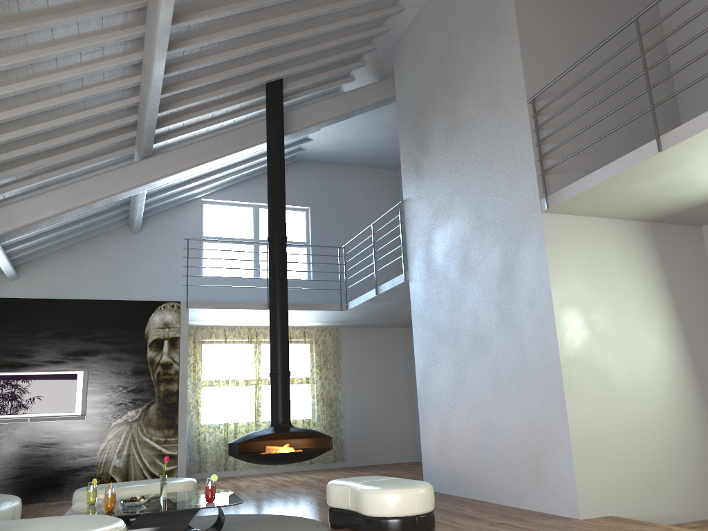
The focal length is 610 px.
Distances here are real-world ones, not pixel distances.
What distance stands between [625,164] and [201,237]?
8103 millimetres

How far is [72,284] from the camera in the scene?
32.7 ft

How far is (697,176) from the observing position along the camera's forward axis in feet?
15.3

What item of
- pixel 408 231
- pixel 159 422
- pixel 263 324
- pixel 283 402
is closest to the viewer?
pixel 283 402

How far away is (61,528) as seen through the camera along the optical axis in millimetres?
3080

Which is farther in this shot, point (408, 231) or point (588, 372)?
point (408, 231)

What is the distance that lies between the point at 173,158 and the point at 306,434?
3777 millimetres

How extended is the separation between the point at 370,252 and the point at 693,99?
6.81 meters

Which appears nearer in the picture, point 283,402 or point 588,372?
point 588,372

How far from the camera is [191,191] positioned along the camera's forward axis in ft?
34.5

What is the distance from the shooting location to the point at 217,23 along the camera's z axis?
5998 mm

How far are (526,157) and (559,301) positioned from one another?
135 cm

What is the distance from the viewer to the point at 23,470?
303 inches

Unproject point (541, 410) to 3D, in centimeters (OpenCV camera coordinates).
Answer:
(160, 123, 521)

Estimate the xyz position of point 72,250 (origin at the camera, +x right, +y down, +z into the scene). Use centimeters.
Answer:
(-464, -24, 1010)

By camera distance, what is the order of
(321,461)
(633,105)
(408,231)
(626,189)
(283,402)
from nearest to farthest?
(626,189)
(633,105)
(283,402)
(408,231)
(321,461)

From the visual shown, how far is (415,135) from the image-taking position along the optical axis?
769 centimetres

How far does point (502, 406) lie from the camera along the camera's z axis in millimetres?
5726

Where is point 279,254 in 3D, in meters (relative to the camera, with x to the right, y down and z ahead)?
(-0.89, -0.13, 7.30)

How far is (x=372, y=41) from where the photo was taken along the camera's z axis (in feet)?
27.3

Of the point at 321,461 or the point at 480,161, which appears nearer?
the point at 480,161

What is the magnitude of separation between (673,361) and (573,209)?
1.65m

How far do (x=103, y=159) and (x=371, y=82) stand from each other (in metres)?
4.08
